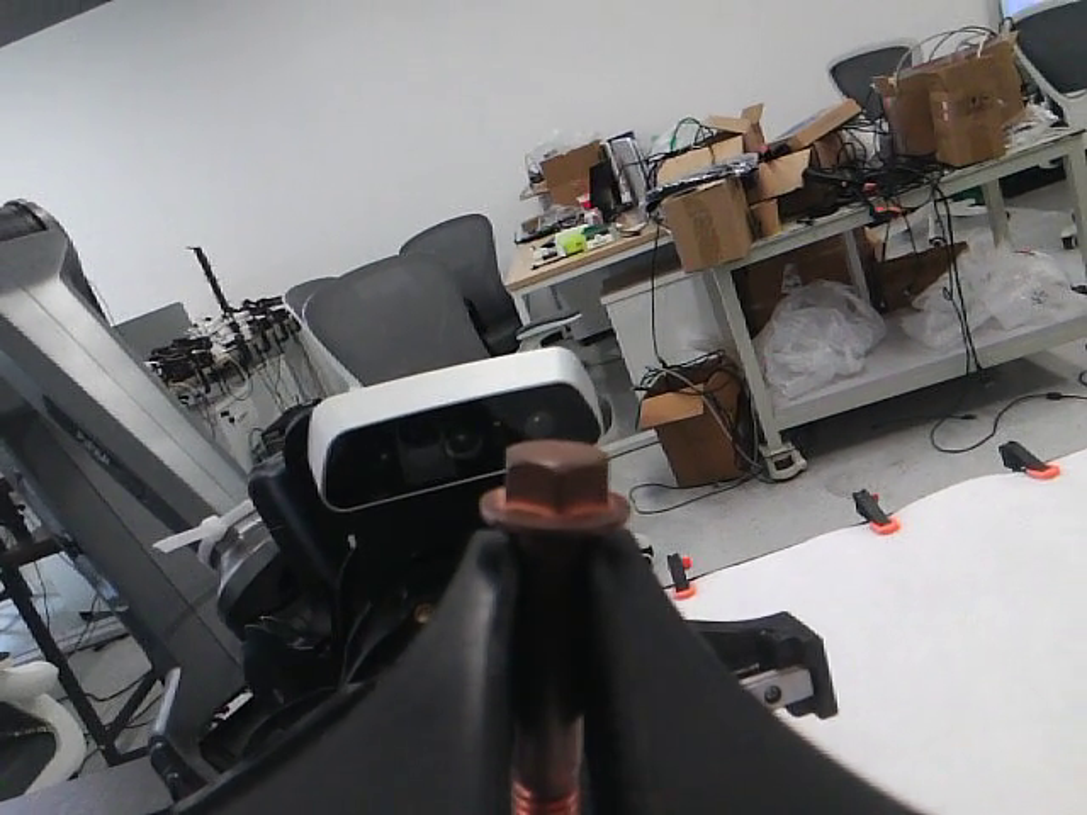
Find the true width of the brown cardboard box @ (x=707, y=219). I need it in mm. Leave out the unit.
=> 199
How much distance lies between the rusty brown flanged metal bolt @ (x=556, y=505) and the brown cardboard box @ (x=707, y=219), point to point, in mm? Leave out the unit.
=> 2038
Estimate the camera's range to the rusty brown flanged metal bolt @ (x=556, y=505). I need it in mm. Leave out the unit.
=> 105
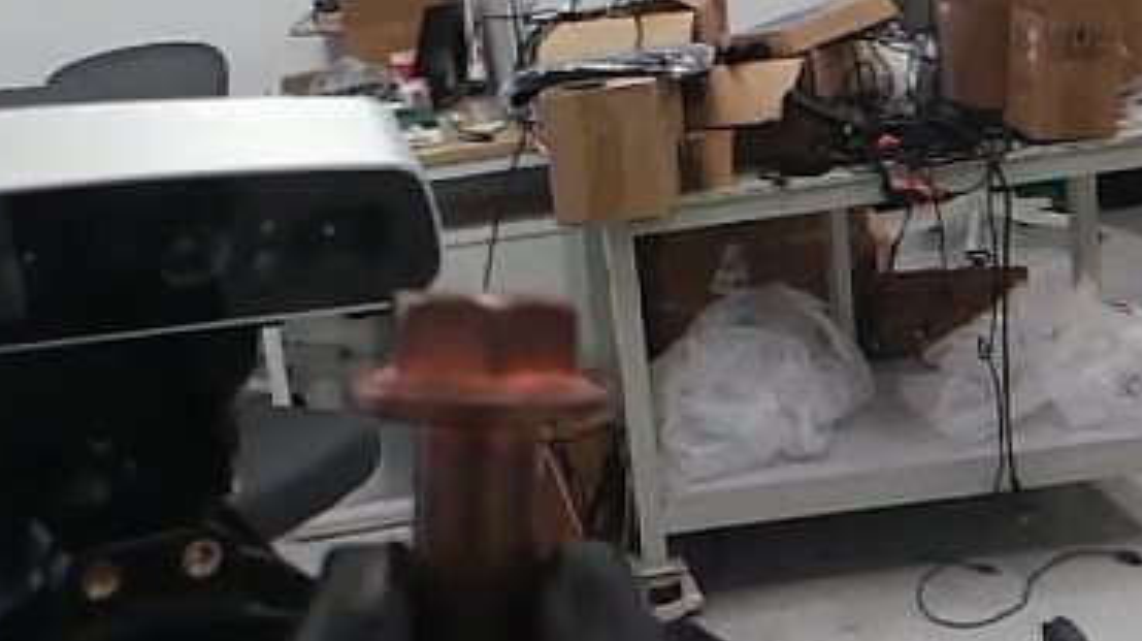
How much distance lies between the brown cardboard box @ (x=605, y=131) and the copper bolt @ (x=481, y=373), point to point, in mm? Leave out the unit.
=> 2038
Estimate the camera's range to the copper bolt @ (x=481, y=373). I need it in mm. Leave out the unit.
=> 106
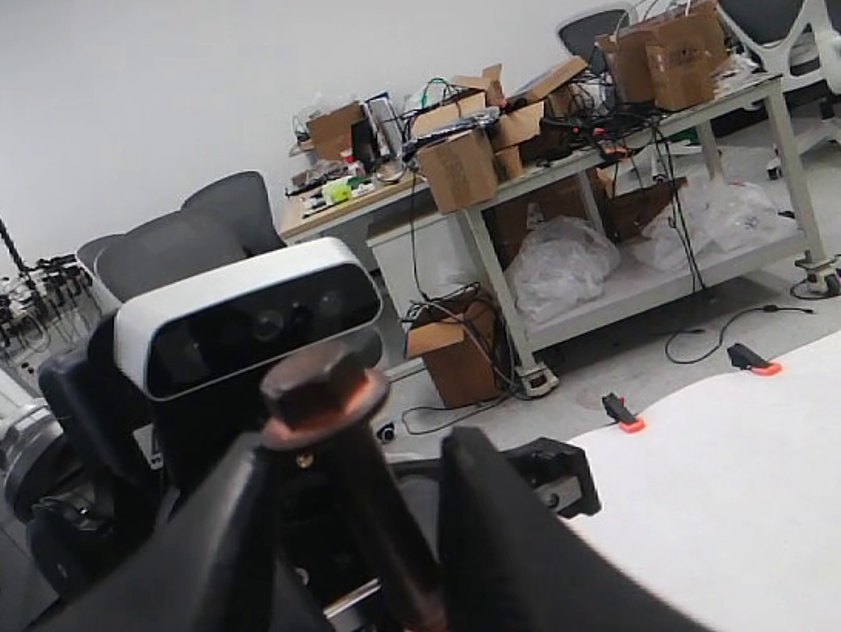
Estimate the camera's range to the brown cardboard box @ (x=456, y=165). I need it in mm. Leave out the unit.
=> 2114
